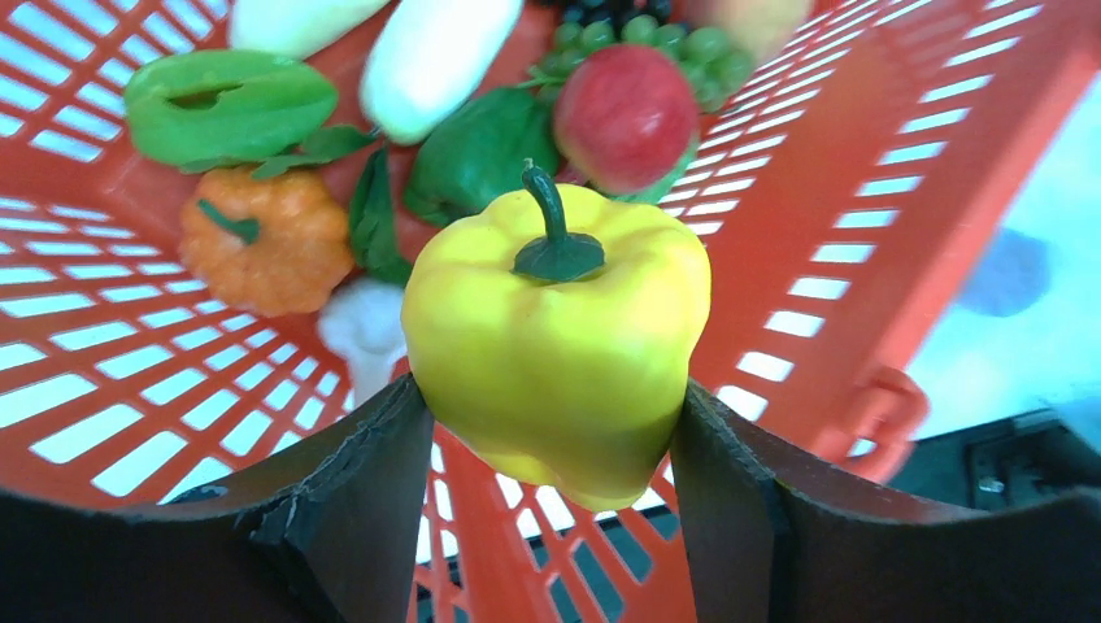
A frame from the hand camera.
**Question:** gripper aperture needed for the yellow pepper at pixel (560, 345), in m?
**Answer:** 0.064 m

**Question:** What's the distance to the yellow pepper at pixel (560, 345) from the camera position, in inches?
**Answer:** 4.2 in

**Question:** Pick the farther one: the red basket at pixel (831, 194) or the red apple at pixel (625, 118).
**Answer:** the red apple

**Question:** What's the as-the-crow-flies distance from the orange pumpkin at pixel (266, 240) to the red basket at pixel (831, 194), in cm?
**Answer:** 26.4 cm

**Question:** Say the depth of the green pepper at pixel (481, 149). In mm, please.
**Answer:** 300 mm

